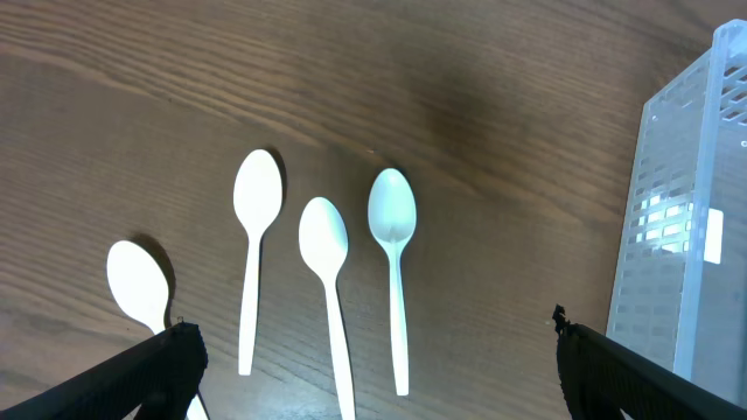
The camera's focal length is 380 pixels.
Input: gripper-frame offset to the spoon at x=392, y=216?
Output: In the end effector's own frame, reaching the spoon at x=392, y=216 takes a move of 13 mm right, 61 mm down and 191 mm forward.
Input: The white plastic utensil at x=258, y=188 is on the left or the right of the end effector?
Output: Left for the white plastic utensil at x=258, y=188.
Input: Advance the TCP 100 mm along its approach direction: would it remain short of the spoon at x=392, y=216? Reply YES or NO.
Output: YES
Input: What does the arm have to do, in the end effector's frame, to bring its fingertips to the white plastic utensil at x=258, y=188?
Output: Move the gripper 92 mm left, 43 mm down and 203 mm forward.
